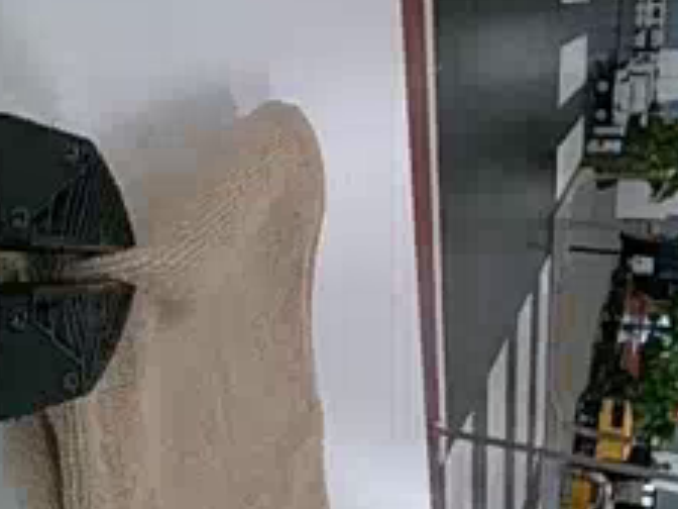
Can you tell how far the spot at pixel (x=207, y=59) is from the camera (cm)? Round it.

30 centimetres.

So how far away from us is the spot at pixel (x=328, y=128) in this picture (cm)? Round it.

40 centimetres.

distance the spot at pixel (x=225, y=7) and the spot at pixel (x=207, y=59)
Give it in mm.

28 millimetres.

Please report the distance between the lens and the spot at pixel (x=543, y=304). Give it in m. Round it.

6.31 metres.

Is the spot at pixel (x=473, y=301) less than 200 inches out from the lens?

Yes.

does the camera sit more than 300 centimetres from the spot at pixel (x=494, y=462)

Yes.

